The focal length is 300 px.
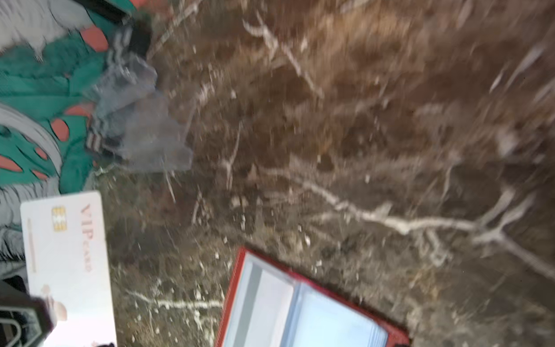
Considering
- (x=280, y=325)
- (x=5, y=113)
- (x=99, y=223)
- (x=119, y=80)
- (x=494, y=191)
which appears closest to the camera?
(x=99, y=223)

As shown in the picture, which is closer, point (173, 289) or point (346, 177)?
point (346, 177)

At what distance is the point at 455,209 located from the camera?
190mm

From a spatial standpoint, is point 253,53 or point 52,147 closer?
point 253,53

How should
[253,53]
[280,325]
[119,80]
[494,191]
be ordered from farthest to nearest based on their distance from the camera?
[119,80] > [253,53] > [280,325] > [494,191]

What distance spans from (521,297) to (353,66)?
0.181 m

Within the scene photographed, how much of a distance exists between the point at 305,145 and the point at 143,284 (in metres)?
0.312

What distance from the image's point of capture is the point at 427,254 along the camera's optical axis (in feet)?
0.638

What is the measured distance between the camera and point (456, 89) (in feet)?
0.670

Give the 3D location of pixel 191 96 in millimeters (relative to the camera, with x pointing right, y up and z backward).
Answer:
(-125, 102, -420)

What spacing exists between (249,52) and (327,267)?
0.242 meters

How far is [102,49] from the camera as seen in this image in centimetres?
69.7

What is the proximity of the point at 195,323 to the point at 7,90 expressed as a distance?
0.601 meters

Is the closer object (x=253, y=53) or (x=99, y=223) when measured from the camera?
(x=99, y=223)

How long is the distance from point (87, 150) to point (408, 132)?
0.606 metres

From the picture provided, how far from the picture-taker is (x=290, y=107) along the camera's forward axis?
0.293m

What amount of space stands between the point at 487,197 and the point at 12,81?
0.786m

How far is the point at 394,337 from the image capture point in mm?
190

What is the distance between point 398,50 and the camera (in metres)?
0.235

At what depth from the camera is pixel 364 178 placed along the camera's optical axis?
23.1 cm

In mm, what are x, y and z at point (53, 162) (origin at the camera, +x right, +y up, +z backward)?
(-499, 23, -616)

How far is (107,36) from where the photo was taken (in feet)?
2.319

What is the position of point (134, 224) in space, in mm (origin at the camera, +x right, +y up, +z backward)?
(-235, -78, -463)
